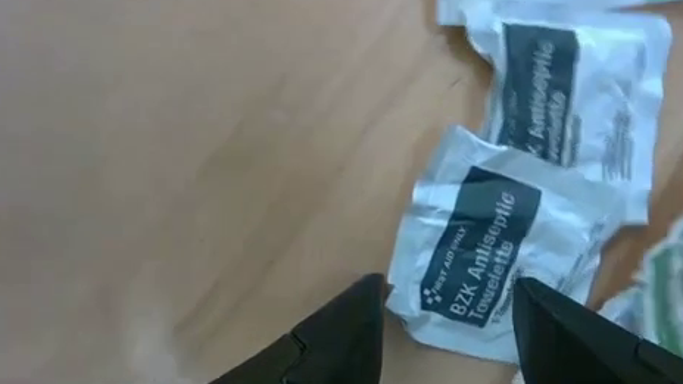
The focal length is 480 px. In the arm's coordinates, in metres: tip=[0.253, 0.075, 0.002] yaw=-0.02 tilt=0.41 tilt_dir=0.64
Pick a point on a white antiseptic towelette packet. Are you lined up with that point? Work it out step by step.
White antiseptic towelette packet: at (485, 250)
Where the gripper would land: (452, 305)
Error right in the image ~ 0.008 m
Error up in the image ~ 0.012 m
Image right, in the arm's axes = (cos(yaw), sin(yaw)) = (cos(-0.02), sin(-0.02)) = (1.000, -0.020)
Image up, in the arm's axes = (-sin(yaw), cos(yaw)) = (0.020, 1.000)
Move = error right * image right + error up * image up = 0.008 * (1.000, -0.020) + 0.012 * (0.020, 1.000) = (0.008, 0.012) m
Goal = tip + move = (0.253, 0.075) + (0.008, 0.012) = (0.261, 0.087) m
Length of the move = sqrt(0.008**2 + 0.012**2) = 0.014 m
Lined up (within 0.02 m)? 0.014 < 0.02, so yes
